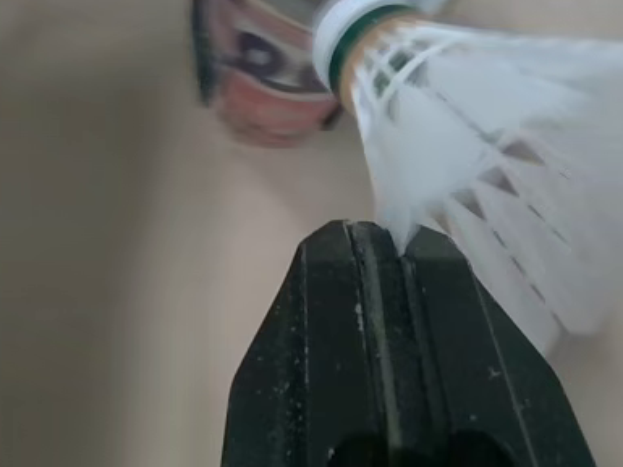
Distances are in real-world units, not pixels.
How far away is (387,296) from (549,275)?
5.9 centimetres

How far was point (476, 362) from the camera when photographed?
0.064 meters

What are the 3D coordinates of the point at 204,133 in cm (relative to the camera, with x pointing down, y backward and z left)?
(-4.4, -27.7, 4.7)

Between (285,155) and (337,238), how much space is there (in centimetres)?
20.0

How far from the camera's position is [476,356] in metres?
0.064

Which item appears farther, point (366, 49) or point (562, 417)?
point (366, 49)

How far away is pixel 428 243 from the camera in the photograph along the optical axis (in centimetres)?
8.1

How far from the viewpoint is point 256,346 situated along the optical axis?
0.068 meters

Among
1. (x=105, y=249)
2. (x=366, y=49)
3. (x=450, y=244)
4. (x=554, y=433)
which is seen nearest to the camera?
(x=554, y=433)

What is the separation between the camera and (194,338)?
21.7 centimetres

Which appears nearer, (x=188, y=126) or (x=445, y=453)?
(x=445, y=453)

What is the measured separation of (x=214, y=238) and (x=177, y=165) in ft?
0.132

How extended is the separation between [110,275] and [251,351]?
171 mm

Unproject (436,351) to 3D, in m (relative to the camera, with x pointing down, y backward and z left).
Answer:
(0.012, -0.064, -0.012)

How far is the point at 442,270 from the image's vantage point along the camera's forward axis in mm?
75

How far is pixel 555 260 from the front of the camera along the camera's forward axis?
0.384 feet

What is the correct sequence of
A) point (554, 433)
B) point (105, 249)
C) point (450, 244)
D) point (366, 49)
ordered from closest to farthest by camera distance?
point (554, 433), point (450, 244), point (366, 49), point (105, 249)

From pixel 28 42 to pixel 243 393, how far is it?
0.286m

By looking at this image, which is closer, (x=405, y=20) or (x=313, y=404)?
(x=313, y=404)

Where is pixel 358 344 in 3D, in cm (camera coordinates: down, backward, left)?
(1.1, -6.5, -0.5)

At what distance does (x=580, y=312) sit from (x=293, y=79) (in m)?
0.118

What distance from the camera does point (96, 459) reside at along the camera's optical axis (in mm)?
188

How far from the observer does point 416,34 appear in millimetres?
116
